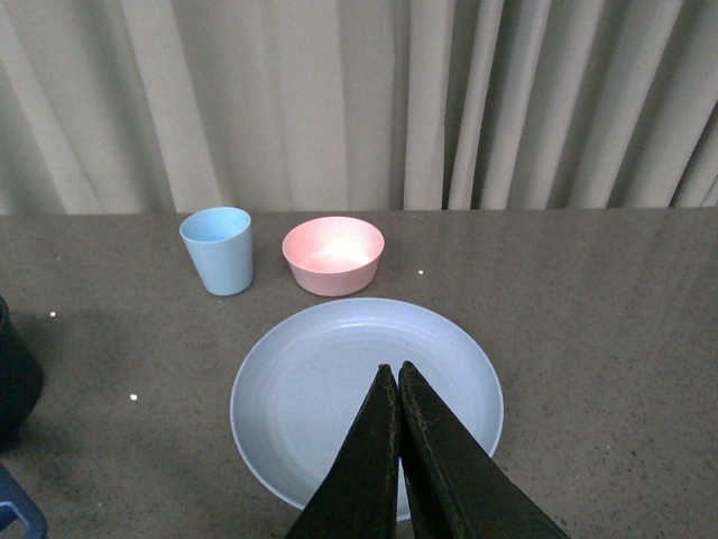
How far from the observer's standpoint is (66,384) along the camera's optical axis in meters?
0.413

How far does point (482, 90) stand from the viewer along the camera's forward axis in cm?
55.8

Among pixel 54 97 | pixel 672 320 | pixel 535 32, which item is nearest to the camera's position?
pixel 672 320

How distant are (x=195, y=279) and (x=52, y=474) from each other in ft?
0.824

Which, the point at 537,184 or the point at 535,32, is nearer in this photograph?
the point at 535,32

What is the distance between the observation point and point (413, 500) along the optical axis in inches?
3.31

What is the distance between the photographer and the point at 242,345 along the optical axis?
0.451 meters

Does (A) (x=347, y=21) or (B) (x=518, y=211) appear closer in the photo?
(A) (x=347, y=21)

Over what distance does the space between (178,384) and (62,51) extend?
43.2cm

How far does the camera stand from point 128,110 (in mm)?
605

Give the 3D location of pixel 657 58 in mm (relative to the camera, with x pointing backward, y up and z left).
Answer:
(-537, 262, -362)

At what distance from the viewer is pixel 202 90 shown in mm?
570

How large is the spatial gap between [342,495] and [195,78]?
1.980 feet

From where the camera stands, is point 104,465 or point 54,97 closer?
point 104,465

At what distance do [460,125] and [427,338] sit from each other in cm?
32.2

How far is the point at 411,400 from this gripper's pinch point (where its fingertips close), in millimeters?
16

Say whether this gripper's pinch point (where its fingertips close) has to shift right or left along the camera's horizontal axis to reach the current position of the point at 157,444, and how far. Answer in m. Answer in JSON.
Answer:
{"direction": "left", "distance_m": 0.172}

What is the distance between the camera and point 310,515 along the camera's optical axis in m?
0.059

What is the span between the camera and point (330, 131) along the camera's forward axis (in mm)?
593

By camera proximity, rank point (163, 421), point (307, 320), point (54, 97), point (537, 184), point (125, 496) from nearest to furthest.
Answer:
point (125, 496), point (163, 421), point (307, 320), point (54, 97), point (537, 184)

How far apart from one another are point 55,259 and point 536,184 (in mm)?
676

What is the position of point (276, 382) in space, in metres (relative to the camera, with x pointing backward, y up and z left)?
(-0.398, -0.096, 0.074)

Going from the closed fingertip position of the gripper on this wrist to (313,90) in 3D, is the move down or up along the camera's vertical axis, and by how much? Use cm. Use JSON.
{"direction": "up", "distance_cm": 25.4}

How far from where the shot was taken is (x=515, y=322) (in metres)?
0.471

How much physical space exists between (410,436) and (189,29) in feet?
1.930

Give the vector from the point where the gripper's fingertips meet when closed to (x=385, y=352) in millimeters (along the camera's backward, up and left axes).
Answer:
(-329, -52, -17)

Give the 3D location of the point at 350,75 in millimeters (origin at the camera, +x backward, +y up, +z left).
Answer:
(-556, 249, 11)
